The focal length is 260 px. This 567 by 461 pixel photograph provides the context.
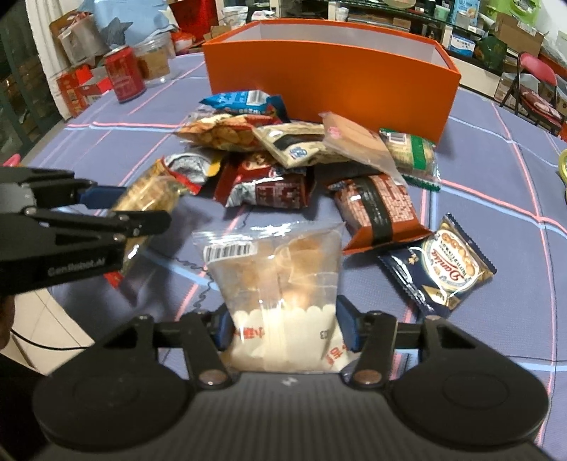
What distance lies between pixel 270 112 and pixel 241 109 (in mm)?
30

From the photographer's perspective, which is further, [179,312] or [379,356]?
[179,312]

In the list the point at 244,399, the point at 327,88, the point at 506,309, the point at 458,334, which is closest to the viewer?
the point at 244,399

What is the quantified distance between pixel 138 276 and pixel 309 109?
0.246 meters

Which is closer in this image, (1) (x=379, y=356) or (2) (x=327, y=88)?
(1) (x=379, y=356)

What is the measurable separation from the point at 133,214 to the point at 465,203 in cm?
28.0

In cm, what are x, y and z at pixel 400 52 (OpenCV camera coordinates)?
(16.1, -27.4, 30.1)

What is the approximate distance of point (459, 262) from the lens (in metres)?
0.162

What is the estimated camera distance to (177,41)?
127.8 centimetres

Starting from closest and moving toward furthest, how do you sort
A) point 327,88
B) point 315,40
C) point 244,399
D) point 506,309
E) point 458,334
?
1. point 244,399
2. point 458,334
3. point 506,309
4. point 327,88
5. point 315,40

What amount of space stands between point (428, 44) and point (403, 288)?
0.357 m

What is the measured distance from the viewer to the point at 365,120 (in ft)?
0.865

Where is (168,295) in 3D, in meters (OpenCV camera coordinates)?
(-0.092, 0.044, 0.178)

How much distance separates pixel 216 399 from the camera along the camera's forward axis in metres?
0.048

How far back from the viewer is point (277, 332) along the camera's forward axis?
10.4 cm

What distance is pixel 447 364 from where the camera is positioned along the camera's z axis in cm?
5.4

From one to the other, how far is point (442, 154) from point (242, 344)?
289 millimetres

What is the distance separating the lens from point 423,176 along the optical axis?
0.224 m

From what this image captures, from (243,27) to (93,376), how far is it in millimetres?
422

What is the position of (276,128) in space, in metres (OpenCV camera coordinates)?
(-0.014, -0.085, 0.199)

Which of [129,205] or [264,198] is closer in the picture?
[129,205]

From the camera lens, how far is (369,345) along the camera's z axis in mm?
71

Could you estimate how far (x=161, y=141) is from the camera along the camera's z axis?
0.959ft
